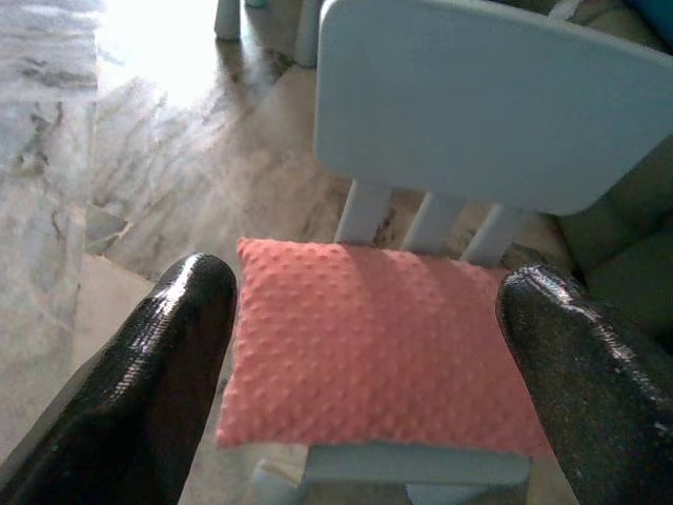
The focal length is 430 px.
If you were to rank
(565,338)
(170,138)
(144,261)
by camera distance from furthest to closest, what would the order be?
(170,138), (144,261), (565,338)

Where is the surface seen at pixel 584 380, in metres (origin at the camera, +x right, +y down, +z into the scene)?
(0.041, 0.021, 0.071)

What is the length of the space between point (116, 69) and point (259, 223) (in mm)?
582

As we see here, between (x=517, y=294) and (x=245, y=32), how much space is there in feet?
4.579

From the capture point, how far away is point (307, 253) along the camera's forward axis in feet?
1.653

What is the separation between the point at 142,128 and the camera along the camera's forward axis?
0.989 metres

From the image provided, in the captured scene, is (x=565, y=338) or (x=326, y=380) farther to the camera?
(x=326, y=380)

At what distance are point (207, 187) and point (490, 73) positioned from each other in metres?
0.718

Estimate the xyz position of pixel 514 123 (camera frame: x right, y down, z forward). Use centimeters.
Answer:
(16.5, -12.5, 40.2)

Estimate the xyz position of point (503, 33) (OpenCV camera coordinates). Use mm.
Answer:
(131, -180, 342)

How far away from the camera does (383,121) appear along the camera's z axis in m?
0.398

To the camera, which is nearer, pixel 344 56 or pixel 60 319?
pixel 344 56

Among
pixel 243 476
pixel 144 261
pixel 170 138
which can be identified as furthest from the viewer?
pixel 170 138

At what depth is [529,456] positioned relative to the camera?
480 mm

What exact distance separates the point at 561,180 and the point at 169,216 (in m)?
0.735

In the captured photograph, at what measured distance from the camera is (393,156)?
42.9cm

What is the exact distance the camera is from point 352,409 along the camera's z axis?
0.422 m

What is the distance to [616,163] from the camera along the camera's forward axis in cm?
44.3

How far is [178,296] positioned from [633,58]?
43.8 cm

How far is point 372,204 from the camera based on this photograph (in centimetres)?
48.5

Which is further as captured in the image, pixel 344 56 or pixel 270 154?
pixel 270 154

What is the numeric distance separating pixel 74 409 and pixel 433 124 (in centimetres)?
39.4

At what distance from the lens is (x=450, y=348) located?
17.93 inches
